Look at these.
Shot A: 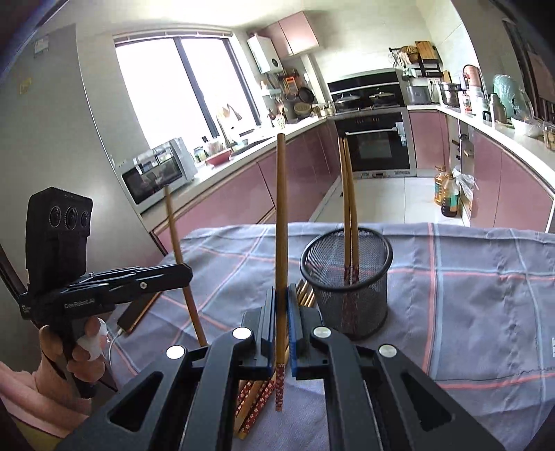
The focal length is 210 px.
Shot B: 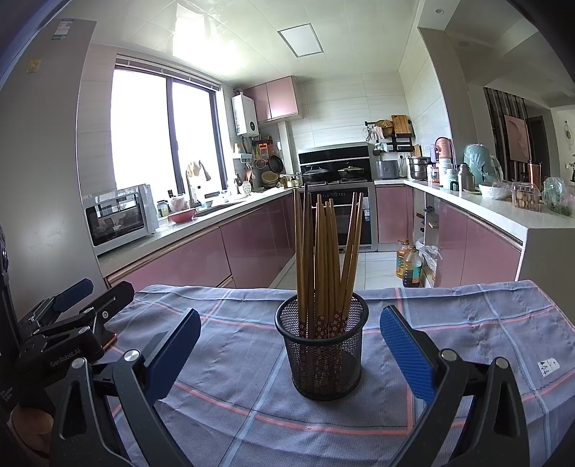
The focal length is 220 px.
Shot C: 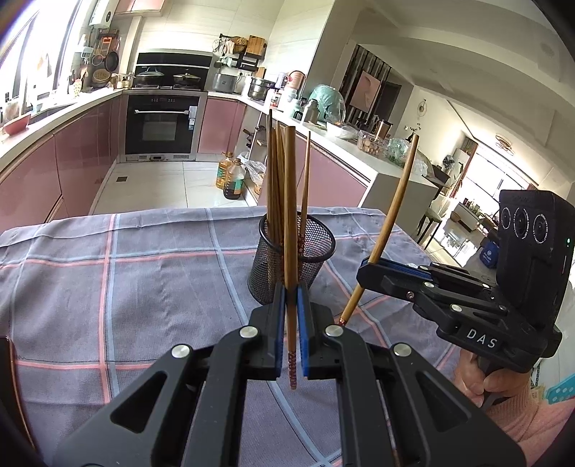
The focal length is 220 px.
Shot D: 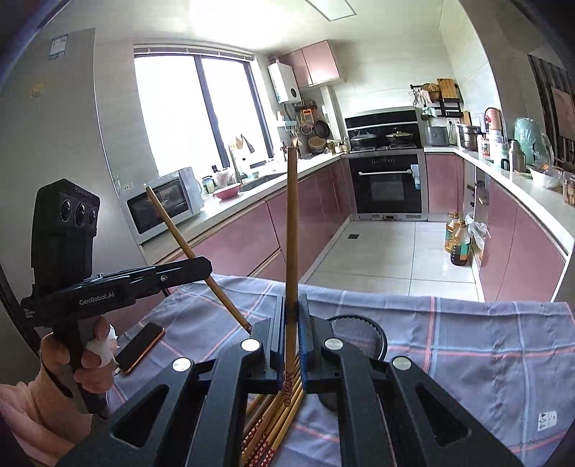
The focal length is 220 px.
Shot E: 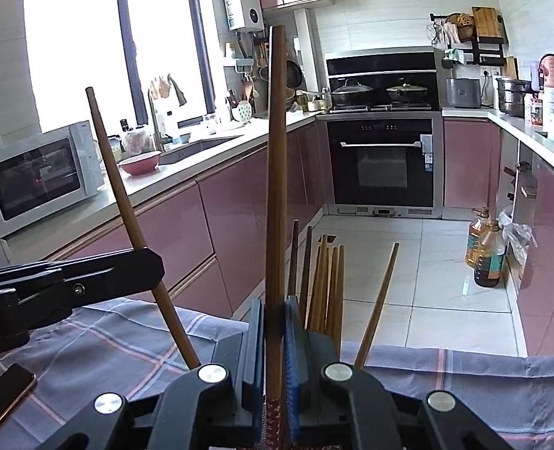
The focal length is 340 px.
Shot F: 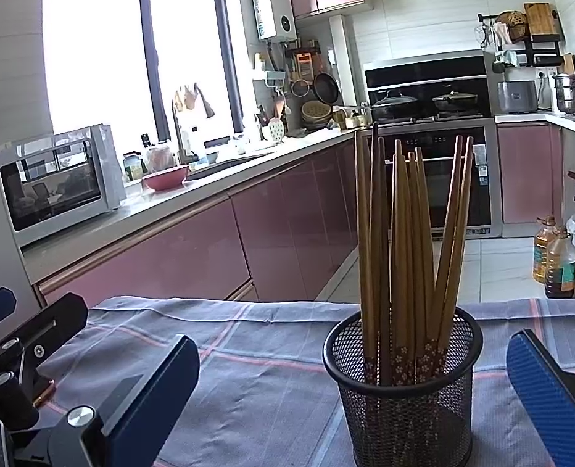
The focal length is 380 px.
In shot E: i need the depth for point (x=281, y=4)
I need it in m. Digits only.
2.274

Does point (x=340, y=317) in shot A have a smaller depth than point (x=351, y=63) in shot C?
Yes

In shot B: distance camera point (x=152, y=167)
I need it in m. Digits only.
1.401

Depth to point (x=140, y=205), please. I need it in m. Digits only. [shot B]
0.827

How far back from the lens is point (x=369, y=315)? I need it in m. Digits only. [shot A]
0.186

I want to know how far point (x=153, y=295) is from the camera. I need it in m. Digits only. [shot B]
0.468

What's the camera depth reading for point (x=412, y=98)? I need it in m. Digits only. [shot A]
1.499

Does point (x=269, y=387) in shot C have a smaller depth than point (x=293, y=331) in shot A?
No

